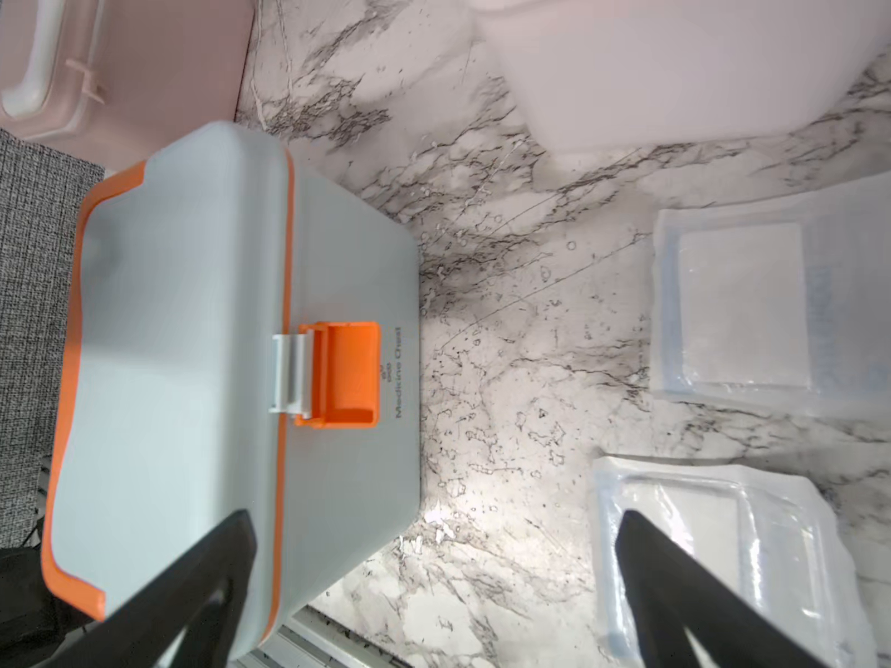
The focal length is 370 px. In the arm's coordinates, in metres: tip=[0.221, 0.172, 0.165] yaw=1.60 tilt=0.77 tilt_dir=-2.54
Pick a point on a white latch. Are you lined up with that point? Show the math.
White latch: pixel (292, 346)
Going straight down, the gripper lands at: (555, 453)
Error right in the picture ≈ -0.086 m
Error up in the picture ≈ 0.052 m
Picture right, in the arm's axes = (cos(yaw), sin(yaw)) = (cos(1.60), sin(1.60)) = (-0.029, 1.000)
Picture up, in the arm's axes = (-sin(yaw), cos(yaw)) = (-1.000, -0.029)
Move = error right × picture right + error up × picture up = -0.086 × (-0.029, 1.000) + 0.052 × (-1.000, -0.029) = (-0.050, -0.088) m
Target = tip + move = (0.221, 0.172) + (-0.050, -0.088) = (0.171, 0.084) m
Length of the move = √((-0.050)² + (-0.088)²) = 0.101 m
Lined up (within 0.02 m)? 0.101 ≥ 0.02, so no
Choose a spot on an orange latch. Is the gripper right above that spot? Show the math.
Orange latch: pixel (344, 342)
Going straight down, the gripper lands at: (555, 453)
Error right in the picture ≈ -0.070 m
Error up in the picture ≈ 0.054 m
Picture right, in the arm's axes = (cos(yaw), sin(yaw)) = (cos(1.60), sin(1.60)) = (-0.029, 1.000)
Picture up, in the arm's axes = (-sin(yaw), cos(yaw)) = (-1.000, -0.029)
Move = error right × picture right + error up × picture up = -0.070 × (-0.029, 1.000) + 0.054 × (-1.000, -0.029) = (-0.052, -0.072) m
Target = tip + move = (0.221, 0.172) + (-0.052, -0.072) = (0.169, 0.100) m
Length of the move = √((-0.052)² + (-0.072)²) = 0.089 m
Lined up (within 0.02 m)? 0.089 ≥ 0.02, so no
